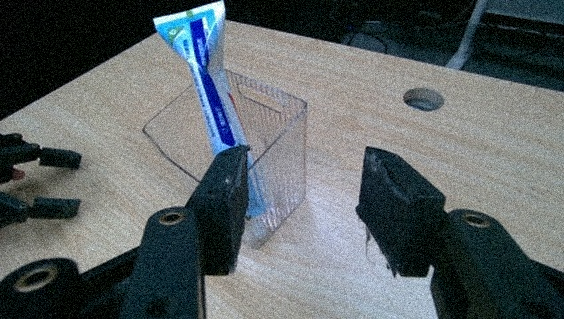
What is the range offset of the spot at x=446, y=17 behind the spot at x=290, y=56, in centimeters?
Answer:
~127.3 centimeters
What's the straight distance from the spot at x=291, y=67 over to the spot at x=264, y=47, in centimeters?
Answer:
~8.9 centimeters
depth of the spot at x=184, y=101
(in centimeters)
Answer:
~25.5 centimeters
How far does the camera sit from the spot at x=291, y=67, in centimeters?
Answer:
~46.2 centimeters
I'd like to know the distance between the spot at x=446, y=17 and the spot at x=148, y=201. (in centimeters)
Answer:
~206.7 centimeters
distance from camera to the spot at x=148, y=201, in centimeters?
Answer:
~31.8 centimeters
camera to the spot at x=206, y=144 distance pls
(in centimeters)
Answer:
~29.9 centimeters
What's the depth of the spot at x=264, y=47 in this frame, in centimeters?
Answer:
~51.5 centimeters
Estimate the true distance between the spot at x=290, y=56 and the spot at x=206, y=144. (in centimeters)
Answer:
~26.1 centimeters
